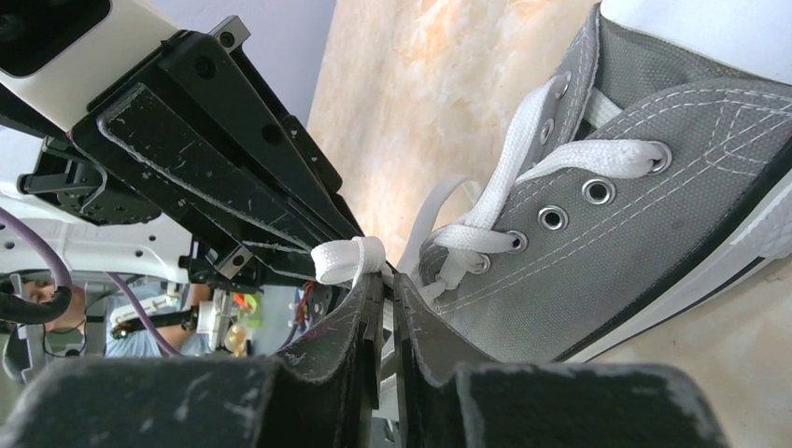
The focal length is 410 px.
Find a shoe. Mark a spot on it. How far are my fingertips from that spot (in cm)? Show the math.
Where the fingertips would meet: at (385, 282), depth ≈ 14.9 cm
Shoe: at (630, 215), depth ≈ 11.6 cm
Ahead = object depth - fingertip depth = 11.6 - 14.9 = -3.3 cm
Right of the fingertips ≈ 7.2 cm
Down from the fingertips ≈ -2.4 cm
Distance = √(ahead² + right² + down²) = √((-3.3)² + 7.2² + (-2.4)²) = 8.3 cm
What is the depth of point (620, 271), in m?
0.122
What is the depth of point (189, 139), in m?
0.142
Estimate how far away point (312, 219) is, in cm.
16.0
